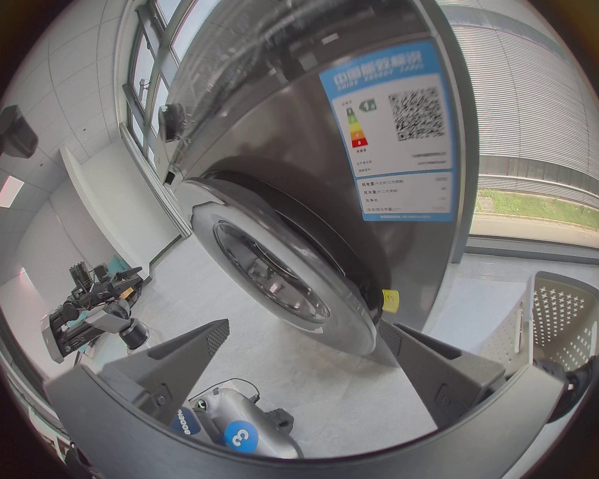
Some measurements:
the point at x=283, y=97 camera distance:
8.8 cm
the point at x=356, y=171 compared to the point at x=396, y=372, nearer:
the point at x=356, y=171
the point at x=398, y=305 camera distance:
17.5 cm
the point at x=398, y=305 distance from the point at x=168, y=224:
401.7 cm
